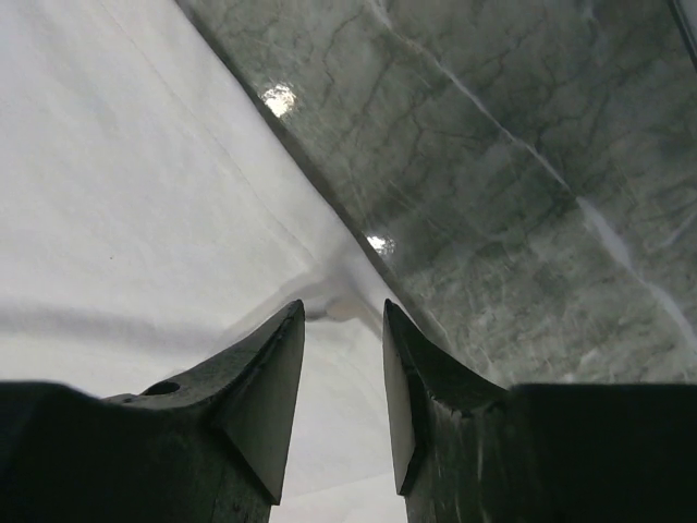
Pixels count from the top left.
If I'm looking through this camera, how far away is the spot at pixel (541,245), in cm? 14.7
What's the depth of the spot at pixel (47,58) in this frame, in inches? 5.4
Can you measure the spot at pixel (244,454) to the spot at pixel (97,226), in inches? 5.3
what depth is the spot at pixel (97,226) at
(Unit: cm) 17.0
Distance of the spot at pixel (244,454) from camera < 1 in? no
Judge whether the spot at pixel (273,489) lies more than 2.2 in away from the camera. yes
